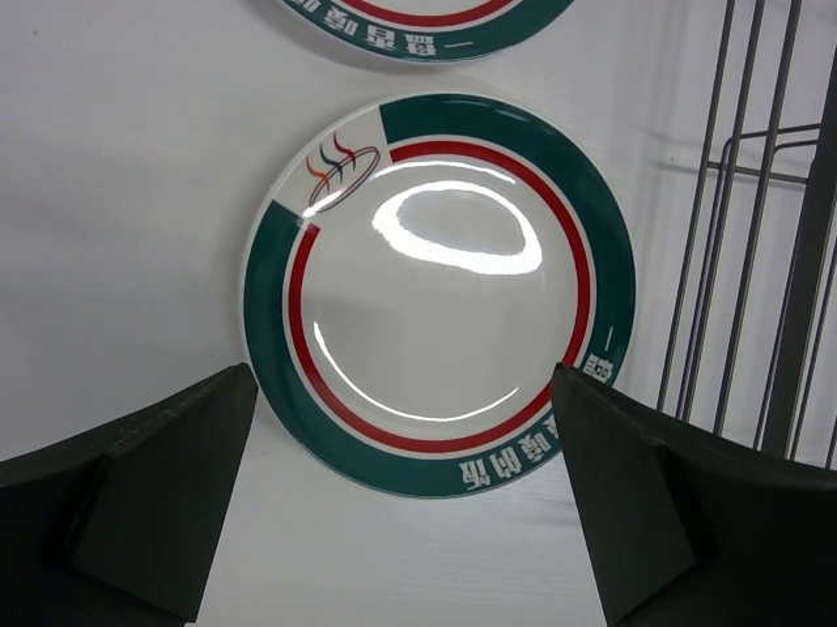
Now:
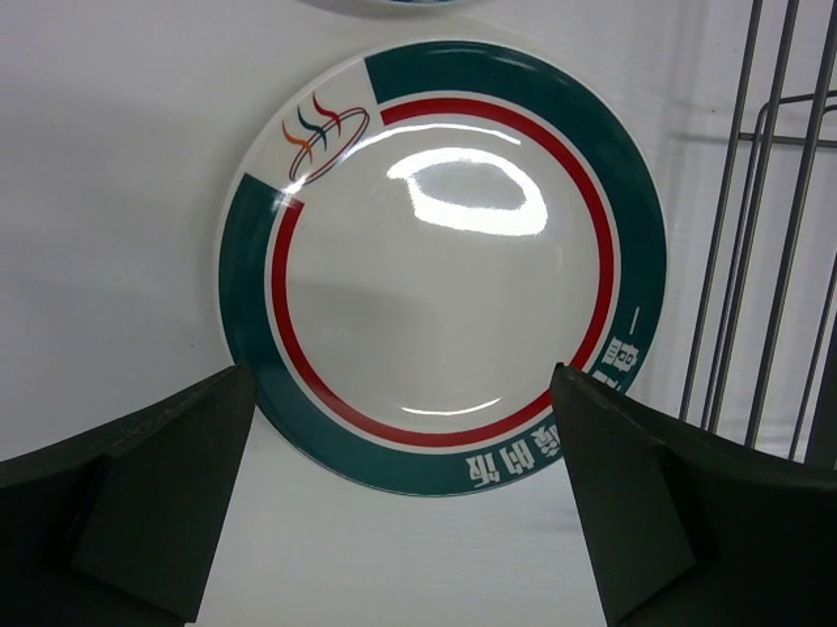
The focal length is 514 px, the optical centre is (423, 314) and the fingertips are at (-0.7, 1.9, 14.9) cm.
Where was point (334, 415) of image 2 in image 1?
[341, 421]
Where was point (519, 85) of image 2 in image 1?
[510, 132]
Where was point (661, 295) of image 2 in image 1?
[631, 315]
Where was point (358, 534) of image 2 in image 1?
[358, 537]
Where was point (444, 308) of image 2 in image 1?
[441, 324]
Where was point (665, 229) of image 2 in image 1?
[636, 253]
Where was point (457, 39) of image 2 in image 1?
[459, 93]
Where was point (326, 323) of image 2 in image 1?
[336, 335]
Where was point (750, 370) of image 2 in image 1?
[716, 379]
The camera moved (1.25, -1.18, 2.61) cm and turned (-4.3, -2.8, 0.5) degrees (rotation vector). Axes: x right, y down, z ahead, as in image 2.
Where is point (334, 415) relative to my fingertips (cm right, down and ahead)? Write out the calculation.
Same point in image 1: (341, 421)
Lens distortion: small
With the camera's turn undone = (341, 421) rotated by (4.3, 2.8, -0.5) degrees = (368, 381)
Disparity in x = 368 - 334 = 34 px
Pixels from centre = 368 - 423 = -55 px
Depth = (focal length * move right - pixels from centre * move ahead) / disparity = (514 * 1.25 - (-55) * 2.61) / 34 = (642.5 - (-143.55)) / 34 = 786.05 / 34 = 23.1 cm
Right of the camera = (x - centre x) * depth / focal length = (334 - 423) * 23.1 / 514 = -4.0 cm
Down from the camera = (y - centre y) * depth / focal length = (415 - 314) * 23.1 / 514 = 4.5 cm
From the fingertips = (right, down, depth) - fingertips = (-4.0, 4.5, 23.1) - (-0.7, 1.9, 14.9) = (-3.3, 2.6, 8.2) cm
Between the fingers? no
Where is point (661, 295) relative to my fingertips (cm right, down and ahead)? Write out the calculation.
Same point in image 1: (631, 315)
Lens distortion: small
With the camera's turn undone = (631, 315) rotated by (4.3, 2.8, -0.5) degrees = (661, 274)
Disparity in y = 274 - 295 = -21 px
Pixels from centre = 274 - 314 = -40 px
Depth = (focal length * move down - pixels from centre * move ahead) / disparity = (514 * (-1.18) - (-40) * 2.61) / (-21) = (-606.52 - (-104.4)) / (-21) = -502.12 / (-21) = 23.9 cm
Right of the camera = (x - centre x) * depth / focal length = (661 - 423) * 23.9 / 514 = 11.1 cm
Down from the camera = (y - centre y) * depth / focal length = (295 - 314) * 23.9 / 514 = -0.9 cm
From the fingertips = (right, down, depth) - fingertips = (11.1, -0.9, 23.9) - (-0.7, 1.9, 14.9) = (11.8, -2.8, 9.0) cm
Between the fingers? no
